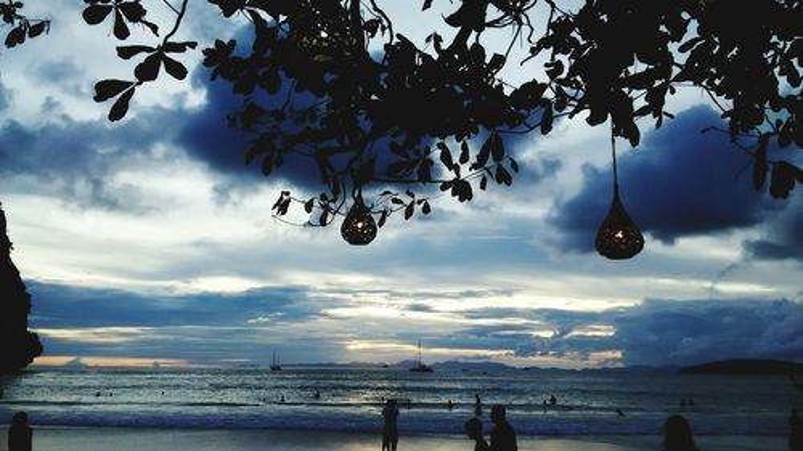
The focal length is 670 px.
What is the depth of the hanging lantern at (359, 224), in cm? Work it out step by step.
Opposite edges: (359, 202), (359, 246)
Actual size ≈ 28.6 cm
Apparent size = 246 − 202 = 44 px
Depth = focal length × actual size ÷ apparent size = 670 × 28.6 ÷ 44 = 435.5 cm
